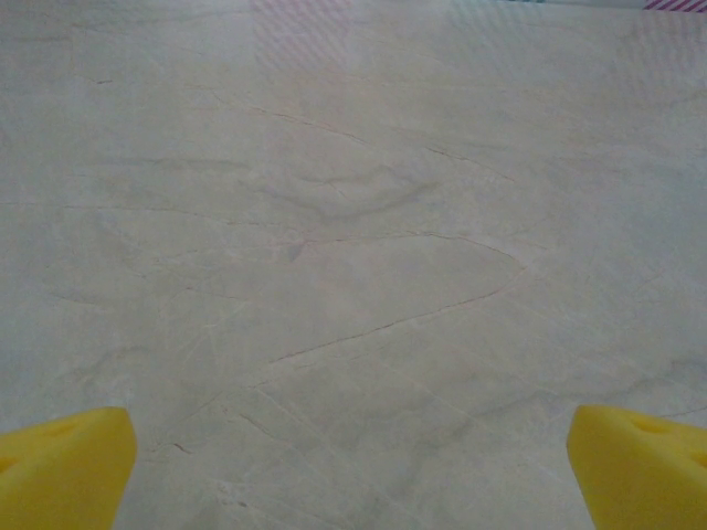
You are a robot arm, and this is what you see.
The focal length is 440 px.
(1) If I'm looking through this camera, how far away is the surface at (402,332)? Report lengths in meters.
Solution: 0.171
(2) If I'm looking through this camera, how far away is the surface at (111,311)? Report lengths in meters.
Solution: 0.168
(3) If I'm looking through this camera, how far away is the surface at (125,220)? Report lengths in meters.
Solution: 0.197
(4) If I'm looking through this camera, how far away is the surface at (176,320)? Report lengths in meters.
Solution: 0.168
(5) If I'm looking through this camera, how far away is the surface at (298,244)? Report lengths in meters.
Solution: 0.194
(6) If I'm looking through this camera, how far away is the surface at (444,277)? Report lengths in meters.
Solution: 0.189
